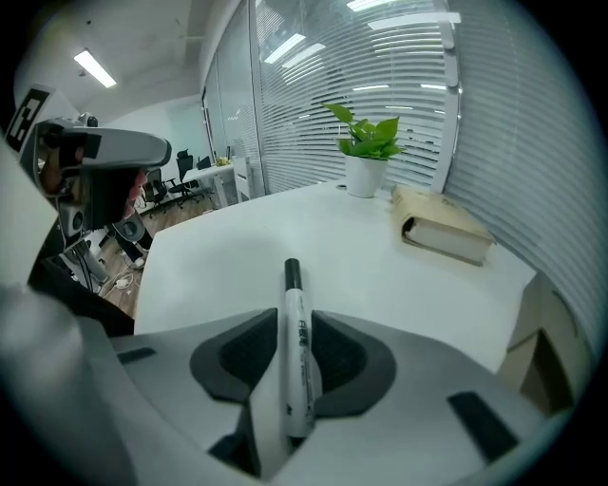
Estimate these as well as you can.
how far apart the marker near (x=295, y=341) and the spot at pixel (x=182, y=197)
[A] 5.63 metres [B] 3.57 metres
[B] 3.57 metres
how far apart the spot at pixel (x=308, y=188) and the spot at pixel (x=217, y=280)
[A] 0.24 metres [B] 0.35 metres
[B] 0.35 metres
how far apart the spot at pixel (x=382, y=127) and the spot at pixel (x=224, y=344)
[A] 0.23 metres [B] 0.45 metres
[B] 0.45 metres
